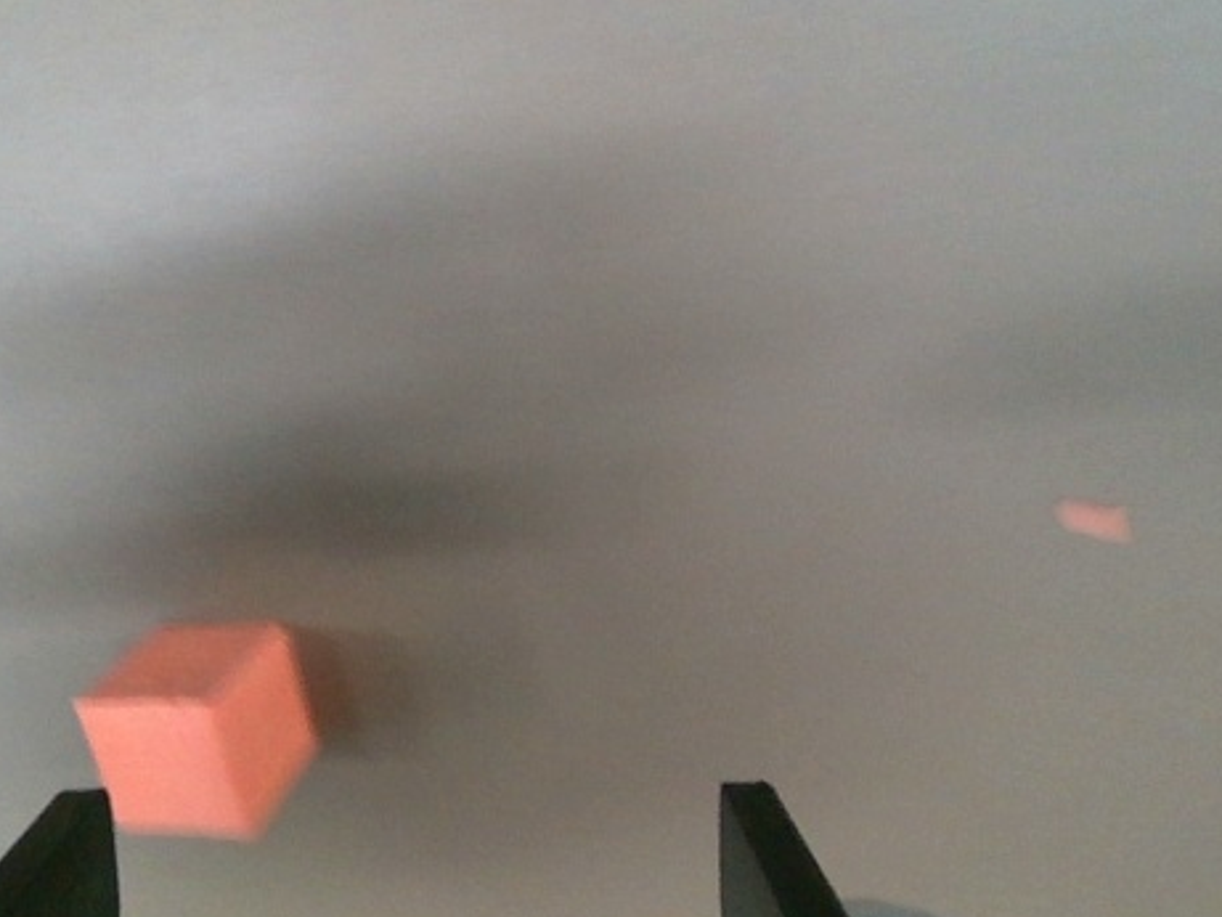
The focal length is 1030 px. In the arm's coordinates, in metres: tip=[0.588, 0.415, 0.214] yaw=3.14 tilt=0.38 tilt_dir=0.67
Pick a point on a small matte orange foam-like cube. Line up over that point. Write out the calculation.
Small matte orange foam-like cube: pixel (200, 732)
Going straight down, the gripper lands at: (636, 390)
Error right in the picture: about -0.140 m
Error up in the picture: about -0.117 m
Picture right, in the arm's axes = (cos(yaw), sin(yaw)) = (cos(3.14), sin(3.14)) = (-1.000, 0.002)
Picture up, in the arm's axes = (-sin(yaw), cos(yaw)) = (-0.002, -1.000)
Move = error right * picture right + error up * picture up = -0.140 * (-1.000, 0.002) + (-0.117) * (-0.002, -1.000) = (0.140, 0.117) m
New position = tip + move = (0.588, 0.415) + (0.140, 0.117) = (0.728, 0.532) m
Distance to move = sqrt(0.140^2 + 0.117^2) = 0.182 m
Already lined up (within 0.02 m)? 0.182 >= 0.02, so no
